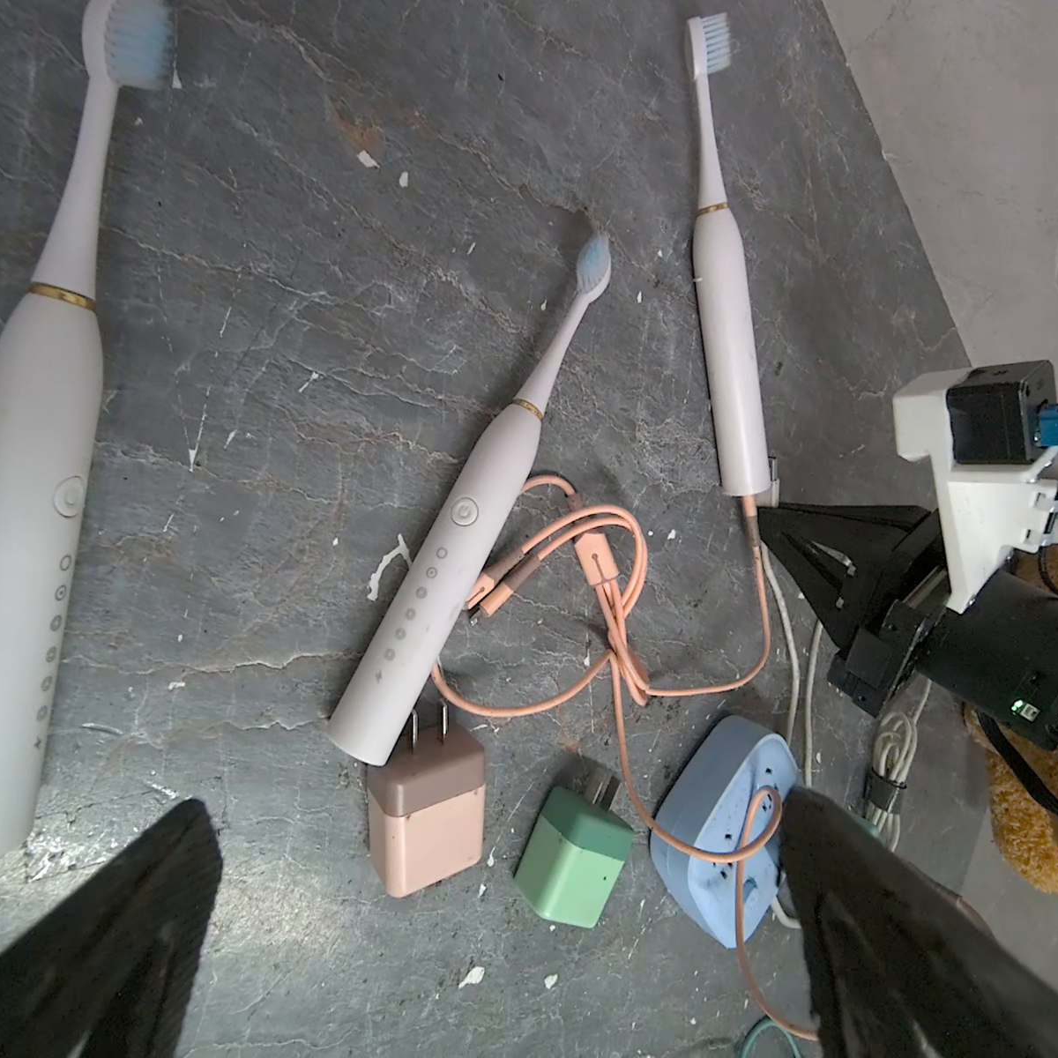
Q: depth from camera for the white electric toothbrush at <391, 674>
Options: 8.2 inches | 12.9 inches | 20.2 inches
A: 8.2 inches
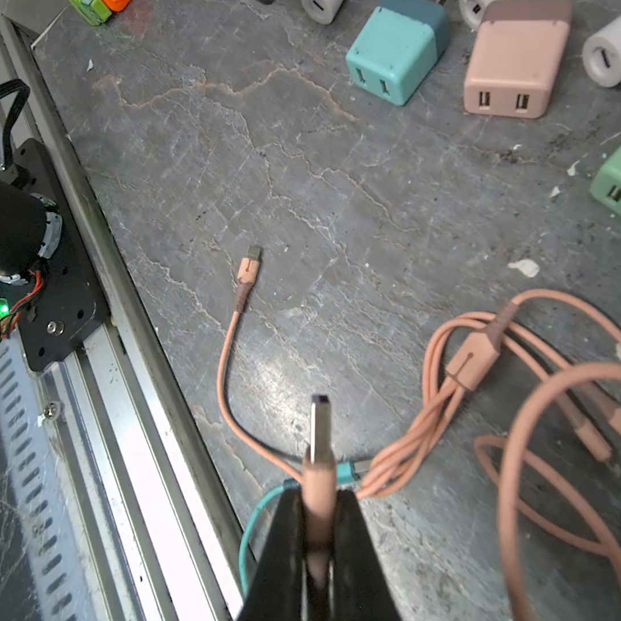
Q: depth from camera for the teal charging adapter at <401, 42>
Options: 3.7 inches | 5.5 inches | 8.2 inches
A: 8.2 inches
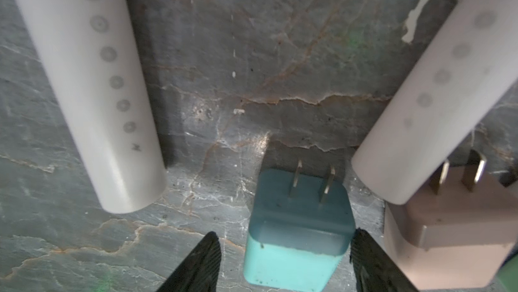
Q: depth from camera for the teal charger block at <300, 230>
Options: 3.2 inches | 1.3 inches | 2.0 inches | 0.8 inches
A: 3.2 inches
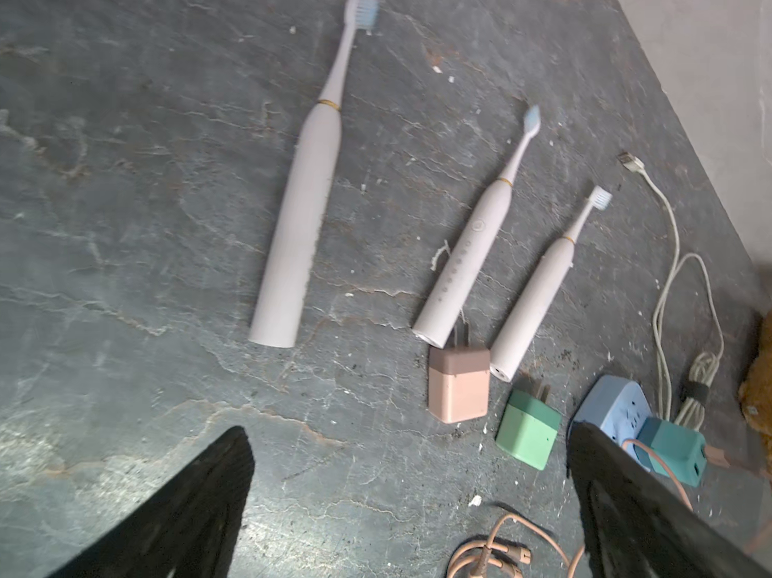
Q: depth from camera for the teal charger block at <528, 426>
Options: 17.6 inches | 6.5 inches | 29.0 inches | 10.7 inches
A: 10.7 inches
